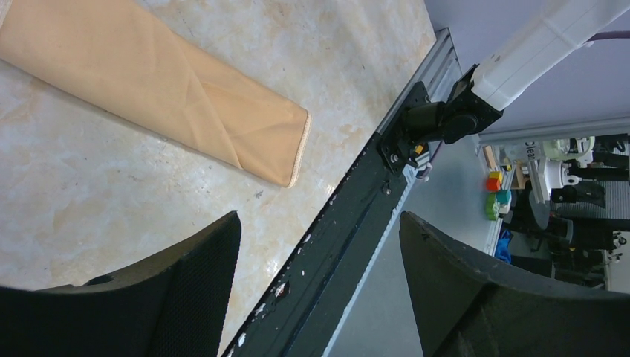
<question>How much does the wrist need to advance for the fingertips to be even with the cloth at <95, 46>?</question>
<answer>I'd say 0.118 meters.</answer>
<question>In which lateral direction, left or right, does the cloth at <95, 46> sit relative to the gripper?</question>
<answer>From what I can see, left.</answer>
